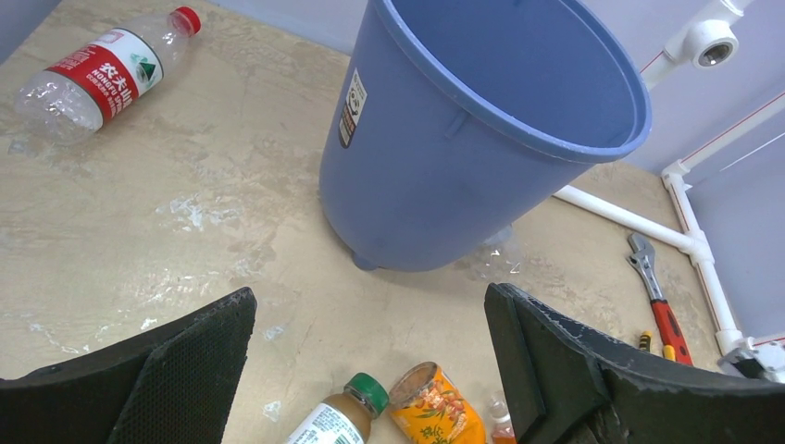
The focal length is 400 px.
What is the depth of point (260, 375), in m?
0.361
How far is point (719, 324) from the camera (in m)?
0.647
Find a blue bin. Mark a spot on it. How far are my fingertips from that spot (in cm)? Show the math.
Where the fingertips would meet: at (377, 291), depth ~ 14.8 cm
Blue bin: at (444, 176), depth ~ 28.1 cm
Ahead = object depth - fingertip depth = 28.1 - 14.8 = 13.3 cm
Right of the fingertips ~ 4.0 cm
Down from the fingertips ~ -5.9 cm
Straight-line distance = sqrt(ahead**2 + right**2 + down**2) = sqrt(13.3**2 + 4.0**2 + (-5.9)**2) = 15.1 cm
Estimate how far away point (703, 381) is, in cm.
6.2
